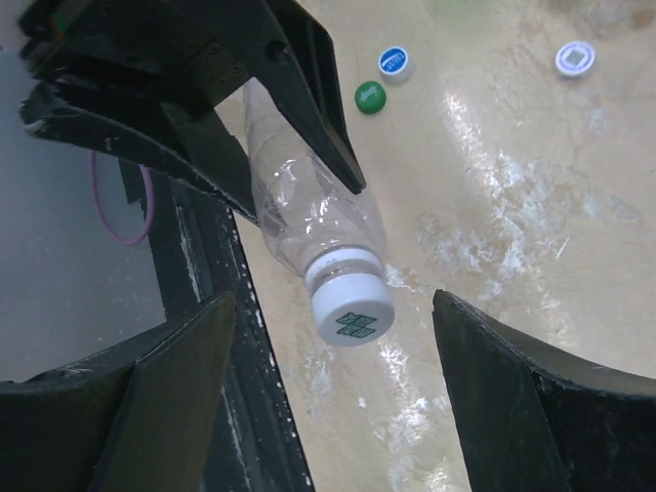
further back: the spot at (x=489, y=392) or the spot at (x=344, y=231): the spot at (x=344, y=231)
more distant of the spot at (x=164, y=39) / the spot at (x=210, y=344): the spot at (x=164, y=39)
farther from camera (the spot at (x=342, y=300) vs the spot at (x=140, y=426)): the spot at (x=342, y=300)
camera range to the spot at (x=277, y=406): 38.9 cm
